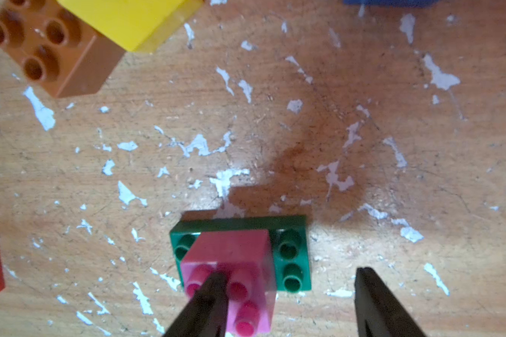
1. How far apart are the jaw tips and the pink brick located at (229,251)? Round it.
~3cm
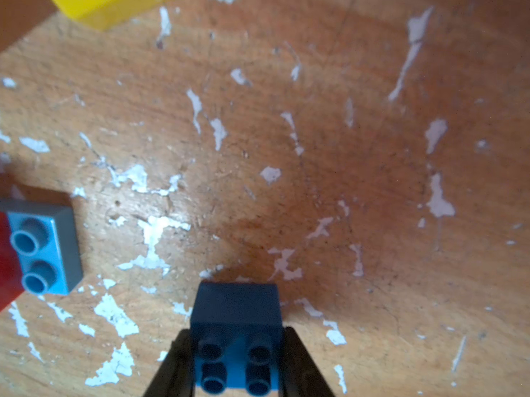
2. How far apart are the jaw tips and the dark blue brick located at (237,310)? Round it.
~2cm
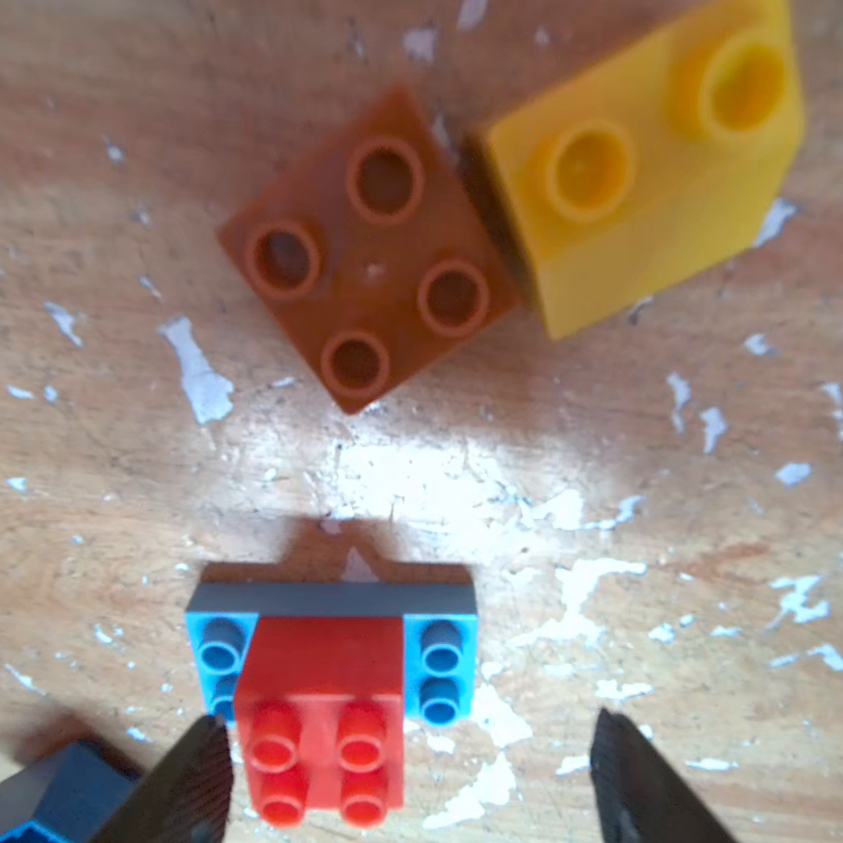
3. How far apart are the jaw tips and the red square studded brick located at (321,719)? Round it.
~2cm
